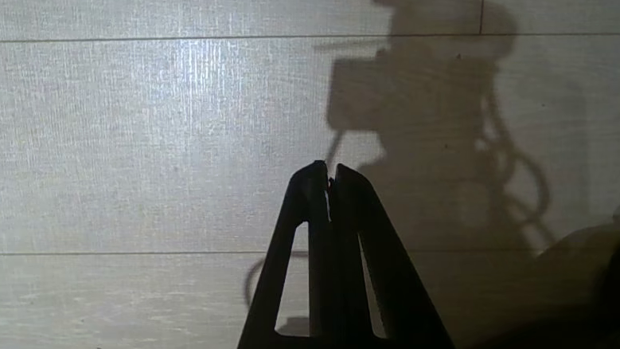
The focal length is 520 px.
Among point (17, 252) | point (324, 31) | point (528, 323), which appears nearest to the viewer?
point (324, 31)

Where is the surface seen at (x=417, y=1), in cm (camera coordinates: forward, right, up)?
(43.8, 8.8, 14.2)

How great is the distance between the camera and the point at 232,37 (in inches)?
17.30

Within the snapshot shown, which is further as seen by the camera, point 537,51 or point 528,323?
point 528,323

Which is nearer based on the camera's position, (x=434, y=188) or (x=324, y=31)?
(x=324, y=31)

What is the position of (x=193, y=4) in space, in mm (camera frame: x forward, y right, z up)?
(430, -97, 140)

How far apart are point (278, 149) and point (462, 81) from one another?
16.9 cm

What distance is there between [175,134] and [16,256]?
20.0cm

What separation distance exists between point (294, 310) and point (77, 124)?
263 millimetres

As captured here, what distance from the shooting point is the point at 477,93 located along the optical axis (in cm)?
45.9

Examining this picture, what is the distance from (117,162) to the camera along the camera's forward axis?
0.46 meters

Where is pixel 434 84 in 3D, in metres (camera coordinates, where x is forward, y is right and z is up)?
(0.456, 0.106, 0.077)

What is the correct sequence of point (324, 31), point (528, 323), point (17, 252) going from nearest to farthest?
1. point (324, 31)
2. point (17, 252)
3. point (528, 323)

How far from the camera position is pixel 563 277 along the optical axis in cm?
50.5

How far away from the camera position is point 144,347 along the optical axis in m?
0.51

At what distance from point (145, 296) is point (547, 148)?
397 mm

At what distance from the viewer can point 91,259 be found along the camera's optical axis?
1.577 feet

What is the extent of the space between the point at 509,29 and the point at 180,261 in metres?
0.36

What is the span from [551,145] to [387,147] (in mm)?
145

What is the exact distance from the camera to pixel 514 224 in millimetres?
490

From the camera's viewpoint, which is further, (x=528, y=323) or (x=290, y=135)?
(x=528, y=323)

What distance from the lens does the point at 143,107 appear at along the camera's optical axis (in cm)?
44.8

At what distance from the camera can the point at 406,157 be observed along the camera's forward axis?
0.47 meters
